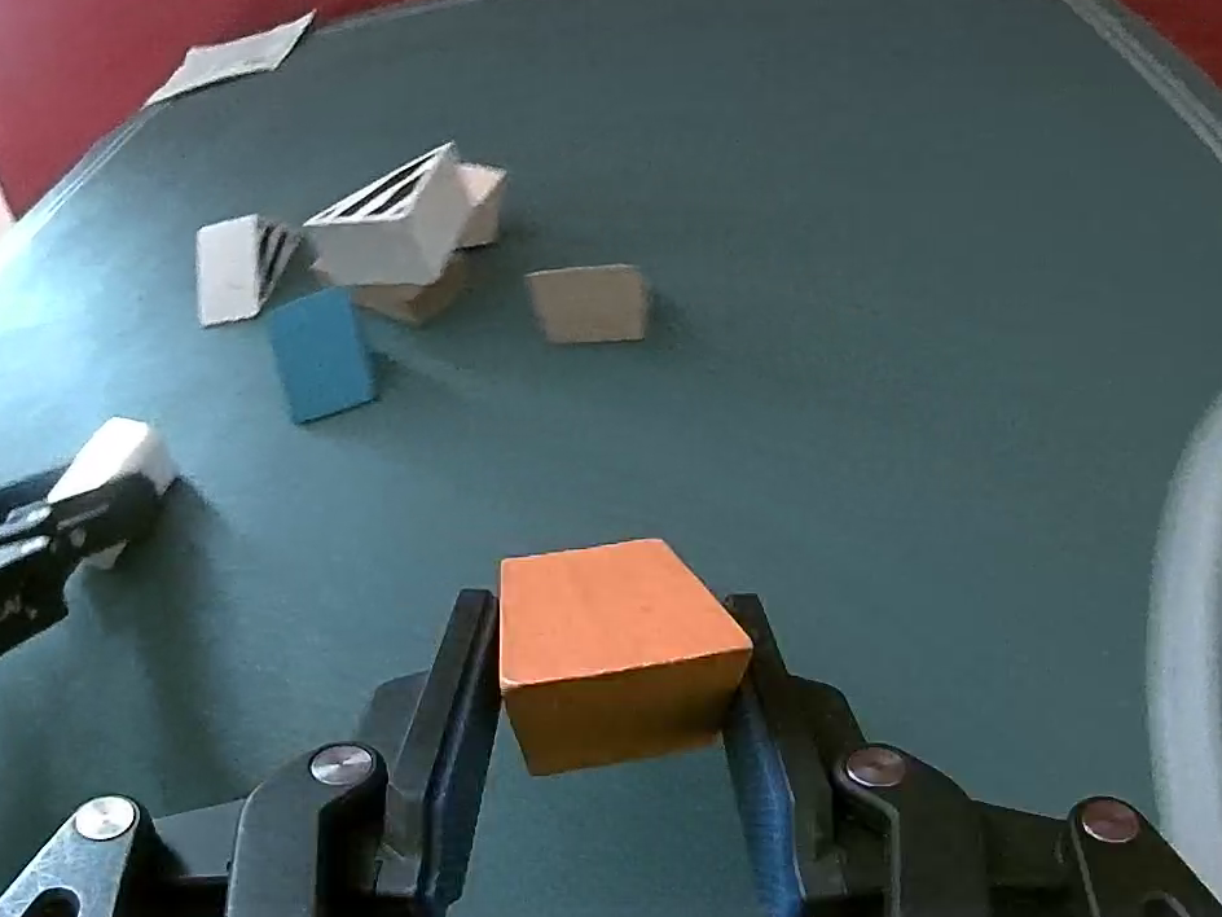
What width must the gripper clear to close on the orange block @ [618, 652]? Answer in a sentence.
A gripper closing on the orange block @ [618, 652] needs an opening of about 1.3 inches.

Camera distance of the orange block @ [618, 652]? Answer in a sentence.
From the viewpoint of this photo, the orange block @ [618, 652] is 4.0 inches away.

